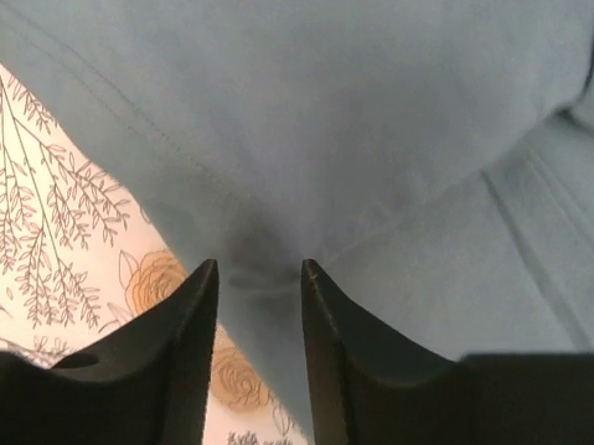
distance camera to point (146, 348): 0.080 meters
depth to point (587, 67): 0.139 meters
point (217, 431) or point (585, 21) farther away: point (217, 431)
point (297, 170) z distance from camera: 0.166 meters
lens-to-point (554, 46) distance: 0.141 meters
